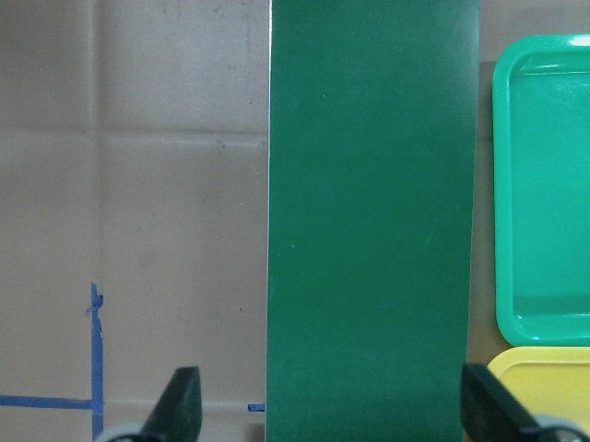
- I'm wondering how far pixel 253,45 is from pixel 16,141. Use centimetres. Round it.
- About 23 centimetres.
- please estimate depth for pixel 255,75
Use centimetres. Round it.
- About 37 centimetres.
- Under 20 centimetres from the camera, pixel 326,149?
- No.
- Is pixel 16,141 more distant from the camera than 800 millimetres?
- No.
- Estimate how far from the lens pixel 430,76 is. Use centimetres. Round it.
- About 30 centimetres.
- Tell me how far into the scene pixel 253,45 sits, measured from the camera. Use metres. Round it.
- About 0.37 metres.
